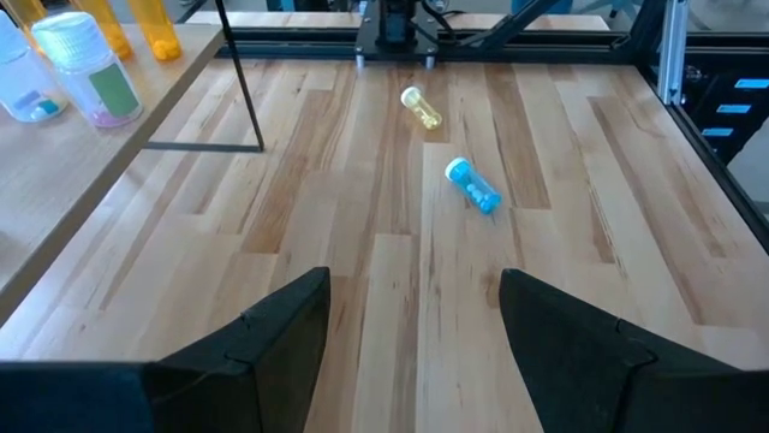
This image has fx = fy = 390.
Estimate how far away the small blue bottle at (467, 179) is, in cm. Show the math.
Real size: about 6.7 cm
Endpoints: (450, 162), (495, 207)
Size in pixels = sqrt((495 - 450)^2 + (207 - 162)^2) = 64 px
Distance from the camera = focal length * real size / size in pixels = 390 * 6.7 / 64 = 40.8 cm
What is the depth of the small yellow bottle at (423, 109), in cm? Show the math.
Real size: about 6.6 cm
Endpoints: (404, 90), (439, 125)
Size in pixels = sqrt((439 - 404)^2 + (125 - 90)^2) = 49 px
Distance from the camera = focal length * real size / size in pixels = 390 * 6.6 / 49 = 52.5 cm
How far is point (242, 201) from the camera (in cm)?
41.6
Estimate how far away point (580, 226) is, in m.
0.382
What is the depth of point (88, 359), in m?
0.304
